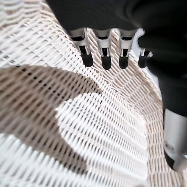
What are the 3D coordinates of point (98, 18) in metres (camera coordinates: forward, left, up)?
(0.069, -0.003, 0.041)

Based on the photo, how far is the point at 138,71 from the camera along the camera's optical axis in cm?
21.9

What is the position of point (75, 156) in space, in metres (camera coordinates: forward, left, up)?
(0.132, 0.019, -0.068)

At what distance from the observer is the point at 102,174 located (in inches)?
5.66

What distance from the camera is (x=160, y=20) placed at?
0.150 feet

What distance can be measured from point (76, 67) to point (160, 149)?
8.69 inches

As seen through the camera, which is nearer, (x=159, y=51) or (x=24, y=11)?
(x=159, y=51)

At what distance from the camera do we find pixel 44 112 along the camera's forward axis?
0.430 feet

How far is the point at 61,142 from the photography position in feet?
0.42

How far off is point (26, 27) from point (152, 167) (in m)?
0.29

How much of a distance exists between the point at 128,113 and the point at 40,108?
0.17 metres

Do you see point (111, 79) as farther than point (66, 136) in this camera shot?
Yes

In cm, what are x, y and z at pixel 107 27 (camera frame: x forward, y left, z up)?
(7.5, -0.9, 3.9)

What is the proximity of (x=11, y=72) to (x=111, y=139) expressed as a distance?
14.4 centimetres

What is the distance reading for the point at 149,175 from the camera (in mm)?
201

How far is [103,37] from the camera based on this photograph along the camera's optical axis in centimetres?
11.0

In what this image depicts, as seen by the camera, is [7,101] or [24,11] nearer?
[7,101]

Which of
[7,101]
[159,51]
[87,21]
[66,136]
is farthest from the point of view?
[66,136]

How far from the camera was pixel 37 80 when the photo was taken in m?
0.14

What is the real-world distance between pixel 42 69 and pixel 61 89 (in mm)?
30

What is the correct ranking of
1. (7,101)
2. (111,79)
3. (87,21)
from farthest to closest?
1. (111,79)
2. (7,101)
3. (87,21)

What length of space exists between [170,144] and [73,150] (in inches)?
3.88

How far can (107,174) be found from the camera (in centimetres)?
14.9
